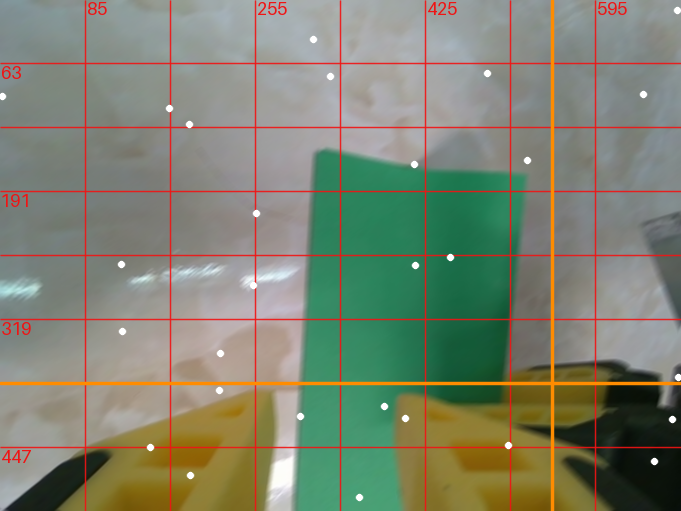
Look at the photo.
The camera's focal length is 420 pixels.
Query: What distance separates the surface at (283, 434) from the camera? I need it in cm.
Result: 15.1 centimetres
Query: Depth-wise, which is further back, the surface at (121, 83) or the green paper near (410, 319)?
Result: The green paper near (410, 319)
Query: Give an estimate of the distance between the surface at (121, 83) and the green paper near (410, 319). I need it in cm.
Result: 12.6 centimetres
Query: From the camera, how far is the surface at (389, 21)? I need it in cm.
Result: 16.6 centimetres
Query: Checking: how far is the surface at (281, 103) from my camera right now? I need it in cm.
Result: 14.5 centimetres
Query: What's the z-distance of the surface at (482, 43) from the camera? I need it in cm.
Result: 19.1 centimetres
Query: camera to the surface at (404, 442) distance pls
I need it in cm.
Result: 8.3 centimetres
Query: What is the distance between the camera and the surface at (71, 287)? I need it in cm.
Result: 11.7 centimetres
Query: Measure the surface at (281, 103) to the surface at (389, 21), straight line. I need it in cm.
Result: 6.1 centimetres
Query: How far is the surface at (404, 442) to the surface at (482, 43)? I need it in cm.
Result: 18.2 centimetres
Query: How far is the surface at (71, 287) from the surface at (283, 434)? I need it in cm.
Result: 8.5 centimetres
